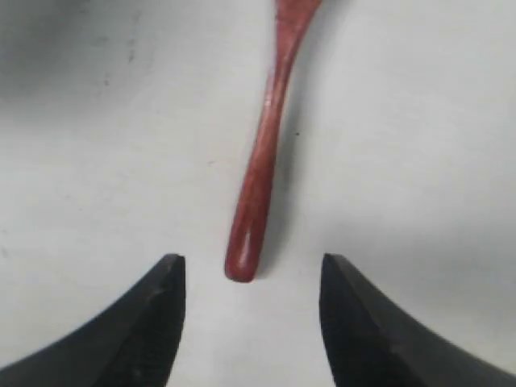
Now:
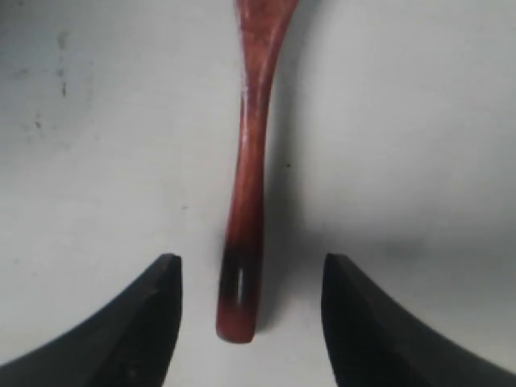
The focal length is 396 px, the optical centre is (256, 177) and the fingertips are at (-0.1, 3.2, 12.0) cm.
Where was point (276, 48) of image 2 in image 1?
[300, 35]
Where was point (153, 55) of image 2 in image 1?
[202, 34]
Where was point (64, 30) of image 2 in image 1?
[139, 8]
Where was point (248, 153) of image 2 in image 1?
[269, 116]
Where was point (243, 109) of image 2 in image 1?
[269, 80]
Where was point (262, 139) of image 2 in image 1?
[280, 107]
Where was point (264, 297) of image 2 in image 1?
[266, 247]
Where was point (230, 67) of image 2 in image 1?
[260, 49]
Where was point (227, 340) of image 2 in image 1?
[232, 279]
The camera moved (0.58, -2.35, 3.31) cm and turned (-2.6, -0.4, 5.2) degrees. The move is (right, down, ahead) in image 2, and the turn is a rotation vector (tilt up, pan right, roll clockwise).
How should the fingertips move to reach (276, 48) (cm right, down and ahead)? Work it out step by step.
Same point in image 1: (300, 35)
Lens distortion: small
Corrected for the turn = (300, 35) rotated by (2.6, 0.4, -5.2) degrees = (289, 11)
Parallax in y = 11 - 48 = -37 px
Pixels from centre = 11 - 177 = -166 px
Depth = (focal length · move down - pixels from centre · move ahead) / parallax = (396 · (-2.35) - (-166) · 3.31) / (-37) = (-930.6 - (-549.46)) / (-37) = -381.14 / (-37) = 10.3 cm
Right of the camera = (x - centre x) · depth / focal length = (276 - 256) · 10.3 / 396 = 0.5 cm
Down from the camera = (y - centre y) · depth / focal length = (48 - 177) · 10.3 / 396 = -3.4 cm
Offset = (right, down, depth) - fingertips = (0.5, -3.4, 10.3) - (-0.1, 3.2, 12.0) = (0.6, -6.6, -1.7) cm
Between the fingers? no
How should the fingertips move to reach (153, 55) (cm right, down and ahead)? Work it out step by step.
Same point in image 1: (202, 34)
Lens distortion: small
Corrected for the turn = (202, 34) rotated by (2.6, 0.4, -5.2) degrees = (190, 19)
Parallax in x = 190 - 153 = 37 px
Pixels from centre = 190 - 256 = -66 px
Depth = (focal length · move right - pixels from centre · move ahead) / parallax = (396 · 0.58 - (-66) · 3.31) / 37 = (229.68 - (-218.46)) / 37 = 448.14 / 37 = 12.1 cm
Right of the camera = (x - centre x) · depth / focal length = (153 - 256) · 12.1 / 396 = -3.1 cm
Down from the camera = (y - centre y) · depth / focal length = (55 - 177) · 12.1 / 396 = -3.7 cm
Offset = (right, down, depth) - fingertips = (-3.1, -3.7, 12.1) - (-0.1, 3.2, 12.0) = (-3.0, -6.9, 0.1) cm
Between the fingers? no
